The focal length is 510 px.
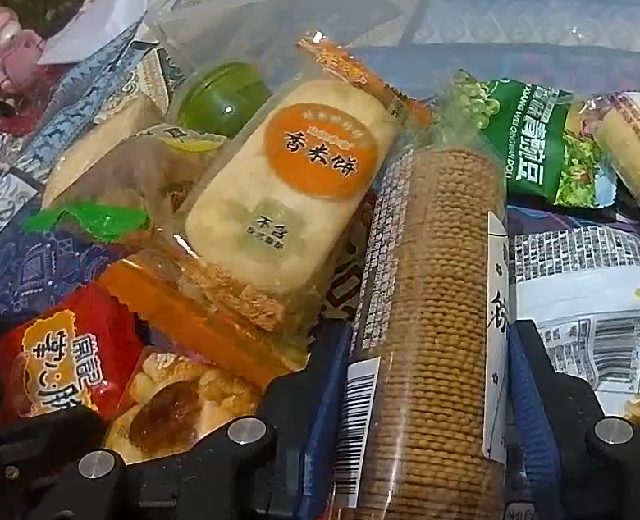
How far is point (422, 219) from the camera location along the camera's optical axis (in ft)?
0.380

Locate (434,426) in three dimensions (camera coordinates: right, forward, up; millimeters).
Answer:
(20, 90, -31)

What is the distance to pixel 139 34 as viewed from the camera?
0.393 metres

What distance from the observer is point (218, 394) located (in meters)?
0.135

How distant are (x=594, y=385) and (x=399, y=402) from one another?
55 millimetres

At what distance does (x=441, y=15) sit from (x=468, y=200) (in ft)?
0.306

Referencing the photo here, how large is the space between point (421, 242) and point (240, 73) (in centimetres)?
14.7

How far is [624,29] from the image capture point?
139mm

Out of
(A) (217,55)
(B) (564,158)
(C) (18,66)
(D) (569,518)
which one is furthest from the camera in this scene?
(C) (18,66)

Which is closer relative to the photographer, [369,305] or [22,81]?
[369,305]

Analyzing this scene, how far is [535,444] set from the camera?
0.253 ft

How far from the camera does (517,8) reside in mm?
151

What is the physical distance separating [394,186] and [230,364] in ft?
0.209

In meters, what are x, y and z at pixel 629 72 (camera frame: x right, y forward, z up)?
(0.115, 0.155, 0.070)

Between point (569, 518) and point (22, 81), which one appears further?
point (22, 81)

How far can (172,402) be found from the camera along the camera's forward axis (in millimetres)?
139

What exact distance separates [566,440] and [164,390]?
0.112 m

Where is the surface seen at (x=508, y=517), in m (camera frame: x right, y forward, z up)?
(0.037, 0.092, -0.056)

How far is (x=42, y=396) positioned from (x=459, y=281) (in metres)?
0.165

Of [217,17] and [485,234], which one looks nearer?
[485,234]

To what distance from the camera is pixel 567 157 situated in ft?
0.519

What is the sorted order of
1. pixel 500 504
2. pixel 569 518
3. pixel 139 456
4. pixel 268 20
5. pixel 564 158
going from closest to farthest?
pixel 569 518 → pixel 500 504 → pixel 139 456 → pixel 564 158 → pixel 268 20

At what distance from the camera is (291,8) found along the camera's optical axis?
19.3 cm
